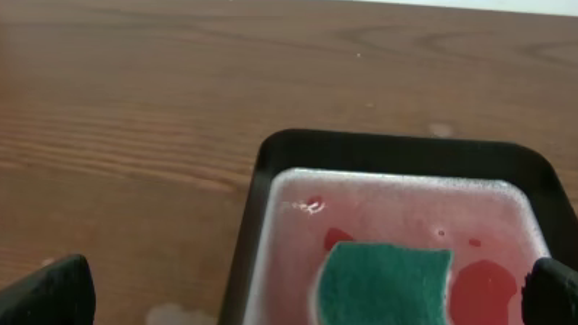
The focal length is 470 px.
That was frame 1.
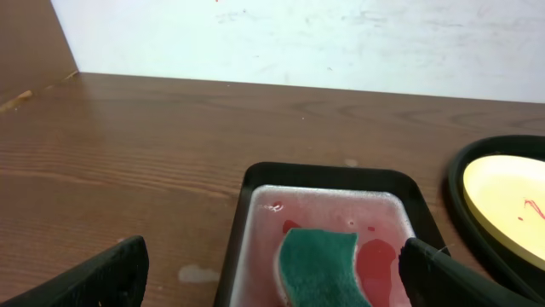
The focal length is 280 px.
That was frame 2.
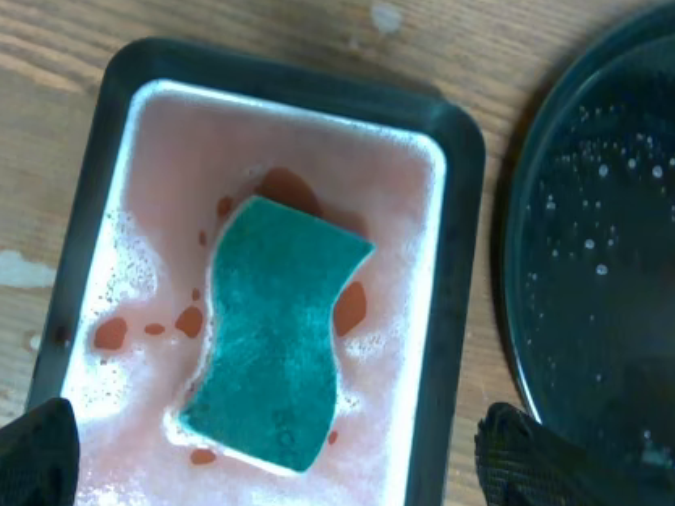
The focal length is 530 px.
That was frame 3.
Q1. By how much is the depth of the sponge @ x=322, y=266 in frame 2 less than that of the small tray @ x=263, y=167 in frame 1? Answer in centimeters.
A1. 8.8

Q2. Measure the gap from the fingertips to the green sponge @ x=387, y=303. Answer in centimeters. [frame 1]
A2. 15.4

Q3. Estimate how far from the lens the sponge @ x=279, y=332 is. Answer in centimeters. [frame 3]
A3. 24.5

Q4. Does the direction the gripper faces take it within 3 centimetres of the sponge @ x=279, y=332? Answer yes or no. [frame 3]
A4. no

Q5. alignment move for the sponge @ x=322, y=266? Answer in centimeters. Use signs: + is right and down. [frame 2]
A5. (4.0, 11.4)

